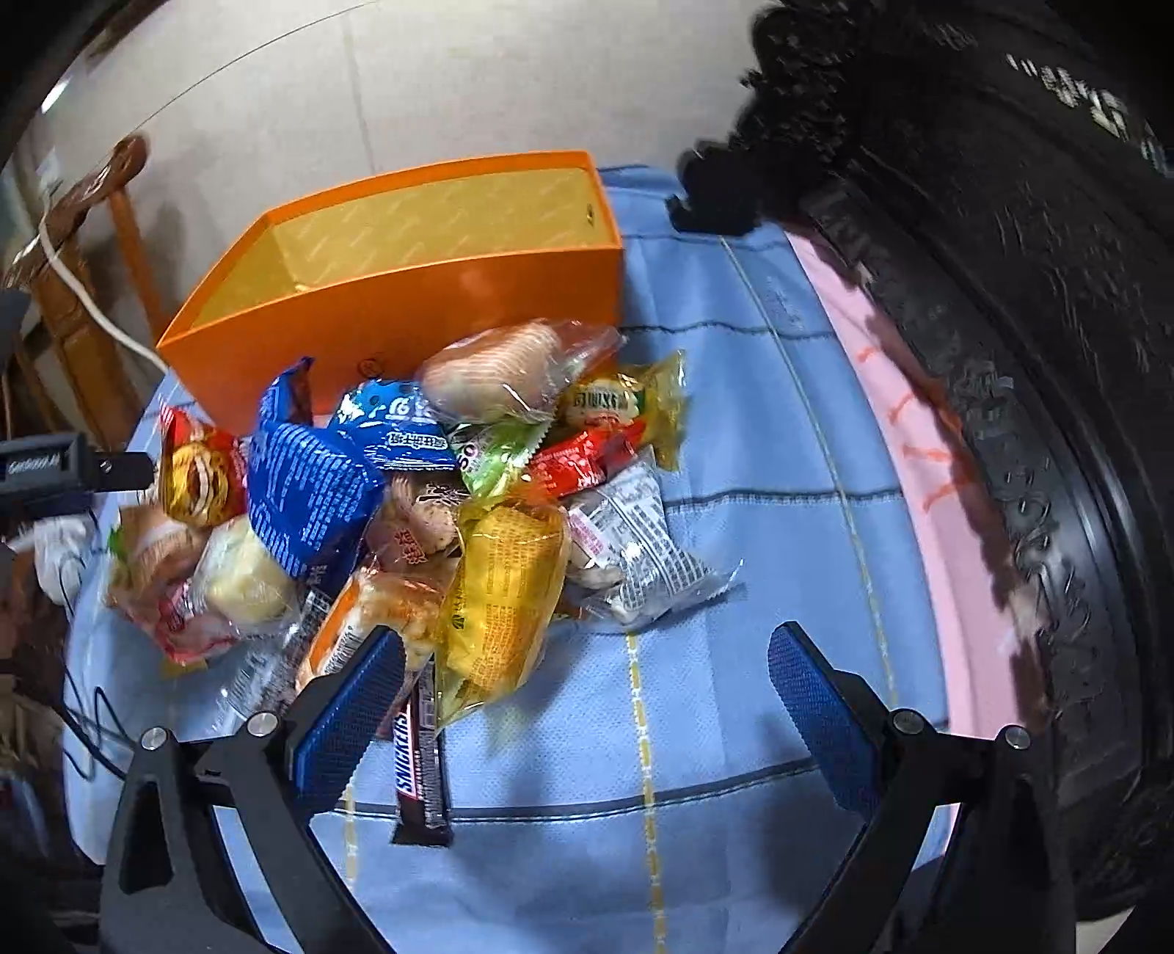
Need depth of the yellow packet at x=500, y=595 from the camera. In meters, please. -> Roughly 0.167 meters
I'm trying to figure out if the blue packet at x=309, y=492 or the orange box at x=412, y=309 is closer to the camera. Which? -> The blue packet
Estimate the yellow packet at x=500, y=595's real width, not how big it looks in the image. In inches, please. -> Roughly 1.7 inches
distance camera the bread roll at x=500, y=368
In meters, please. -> Roughly 0.181 meters
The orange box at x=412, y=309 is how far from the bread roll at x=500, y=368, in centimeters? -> Roughly 10.2 centimeters
